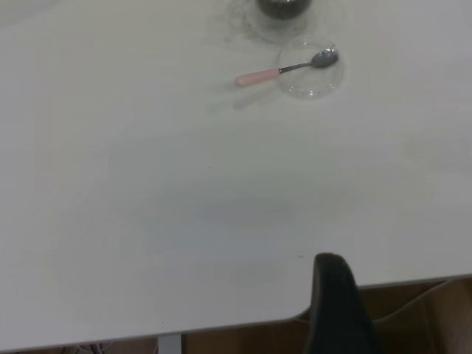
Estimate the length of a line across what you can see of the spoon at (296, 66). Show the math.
Real span ~ 13.2 cm
Endpoints: (238, 85), (338, 54)
Apparent span = sqrt((338 - 238)**2 + (85 - 54)**2) = 105 px
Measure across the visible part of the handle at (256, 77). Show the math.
Real span ~ 5.6 cm
Endpoints: (235, 82), (279, 72)
Apparent span = sqrt((279 - 235)**2 + (82 - 72)**2) = 45 px
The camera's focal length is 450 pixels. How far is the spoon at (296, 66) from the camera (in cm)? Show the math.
Distance from the camera = focal length * real span / apparent span = 450 * 13.2 / 105 = 56.6 cm
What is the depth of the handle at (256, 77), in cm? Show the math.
Distance from the camera = focal length * real span / apparent span = 450 * 5.6 / 45 = 56.0 cm
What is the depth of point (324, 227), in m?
0.480
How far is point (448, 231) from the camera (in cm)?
47.0
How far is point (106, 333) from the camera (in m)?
0.451
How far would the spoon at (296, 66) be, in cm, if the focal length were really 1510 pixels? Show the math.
Distance from the camera = focal length * real span / apparent span = 1510 * 13.2 / 105 = 189.8 cm
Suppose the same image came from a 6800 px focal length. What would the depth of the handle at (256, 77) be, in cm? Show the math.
Distance from the camera = focal length * real span / apparent span = 6800 * 5.6 / 45 = 846.2 cm
